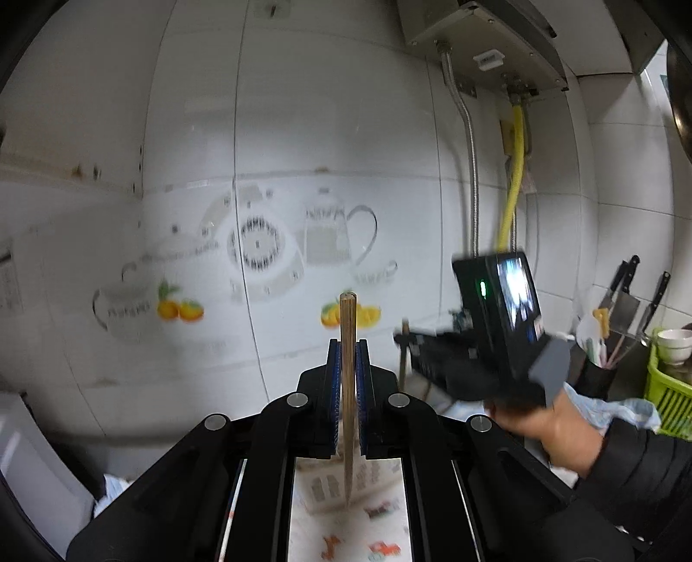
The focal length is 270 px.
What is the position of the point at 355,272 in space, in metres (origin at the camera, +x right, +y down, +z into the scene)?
(0.010, -0.012, 0.387)

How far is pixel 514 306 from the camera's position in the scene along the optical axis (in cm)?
15.8

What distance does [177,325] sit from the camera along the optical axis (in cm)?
29.2

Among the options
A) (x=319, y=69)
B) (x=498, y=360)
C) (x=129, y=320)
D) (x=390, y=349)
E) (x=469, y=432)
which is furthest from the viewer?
(x=390, y=349)

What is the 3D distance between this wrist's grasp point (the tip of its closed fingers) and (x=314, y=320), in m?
0.250

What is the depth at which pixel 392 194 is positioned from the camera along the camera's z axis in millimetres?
387

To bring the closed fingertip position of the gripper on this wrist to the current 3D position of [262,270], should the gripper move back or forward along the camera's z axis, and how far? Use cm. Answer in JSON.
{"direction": "forward", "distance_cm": 19.9}

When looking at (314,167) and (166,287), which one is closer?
(166,287)

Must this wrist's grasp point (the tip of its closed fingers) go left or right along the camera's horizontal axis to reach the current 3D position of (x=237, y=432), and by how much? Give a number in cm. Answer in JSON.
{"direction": "left", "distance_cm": 3.5}

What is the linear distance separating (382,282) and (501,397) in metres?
0.280

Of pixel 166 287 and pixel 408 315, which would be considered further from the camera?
pixel 408 315

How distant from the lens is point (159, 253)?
0.266 meters

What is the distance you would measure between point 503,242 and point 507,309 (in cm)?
35.6

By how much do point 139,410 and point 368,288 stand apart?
1.371 ft

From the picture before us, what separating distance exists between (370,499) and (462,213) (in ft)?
1.715

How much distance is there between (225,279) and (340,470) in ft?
0.914

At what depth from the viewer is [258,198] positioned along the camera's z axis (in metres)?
0.308

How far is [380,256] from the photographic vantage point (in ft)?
1.309

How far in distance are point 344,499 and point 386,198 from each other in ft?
1.505

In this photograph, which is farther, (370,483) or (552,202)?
(552,202)

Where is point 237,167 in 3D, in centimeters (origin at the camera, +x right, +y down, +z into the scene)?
(-13.7, -13.8, 28.8)

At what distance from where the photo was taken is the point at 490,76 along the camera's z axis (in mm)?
361

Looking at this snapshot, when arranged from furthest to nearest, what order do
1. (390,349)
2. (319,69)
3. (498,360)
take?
(390,349)
(319,69)
(498,360)

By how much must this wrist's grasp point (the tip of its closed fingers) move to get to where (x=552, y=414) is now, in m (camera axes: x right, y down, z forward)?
(0.171, 0.077, 0.021)

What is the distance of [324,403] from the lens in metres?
0.082

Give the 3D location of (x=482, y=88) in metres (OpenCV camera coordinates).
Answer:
(0.301, -0.432, 0.428)

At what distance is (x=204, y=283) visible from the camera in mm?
299
